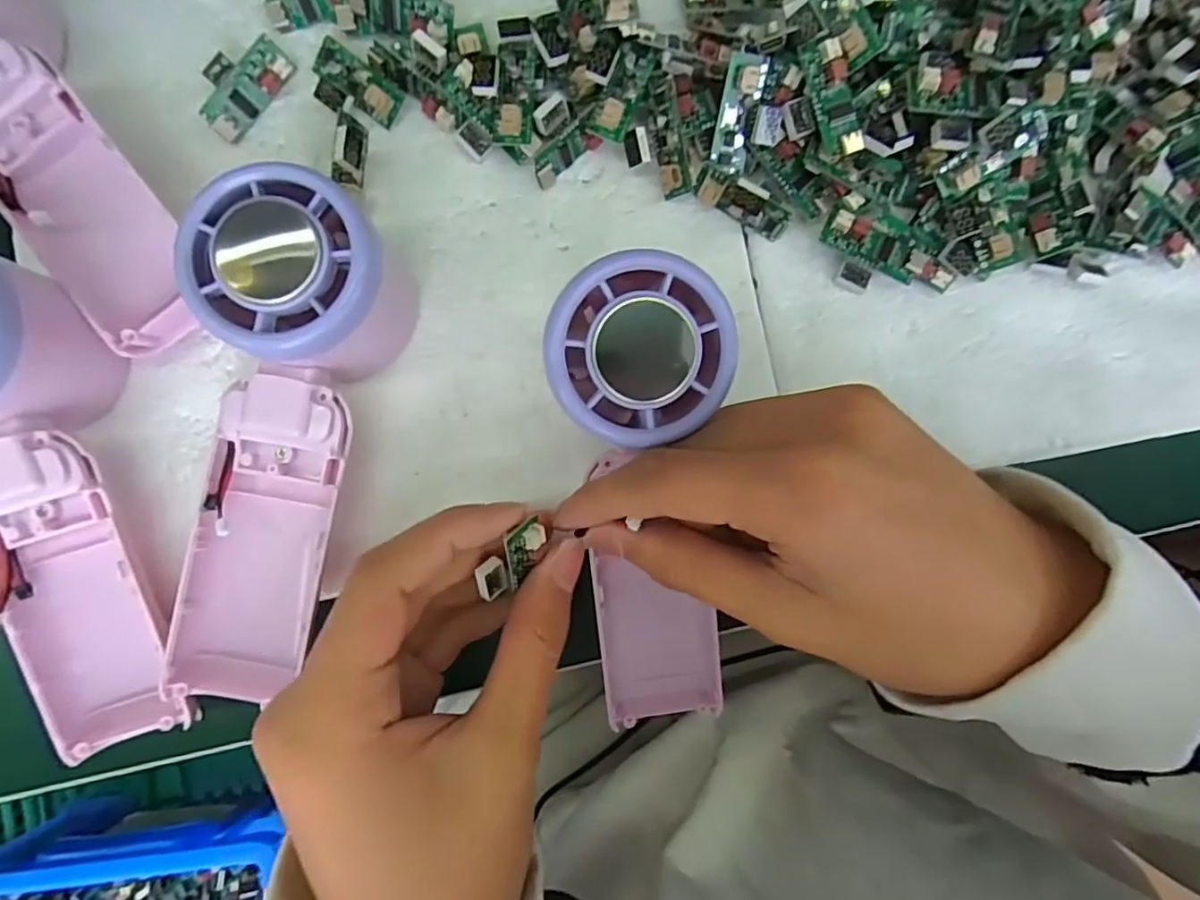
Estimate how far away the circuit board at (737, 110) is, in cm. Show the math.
Edges: (751, 53), (724, 173)
Actual size ≈ 4.6 cm
Apparent size = sqrt((751 - 724)^2 + (173 - 53)^2) = 123 px
Focal length ≈ 600 px
Distance = focal length * actual size / apparent size = 600 * 4.6 / 123 = 22.4 cm
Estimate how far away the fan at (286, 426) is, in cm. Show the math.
Edges: (279, 160), (268, 702)
Actual size ≈ 18.5 cm
Apparent size = sqrt((279 - 268)^2 + (702 - 160)^2) = 542 px
Distance = focal length * actual size / apparent size = 600 * 18.5 / 542 = 20.5 cm
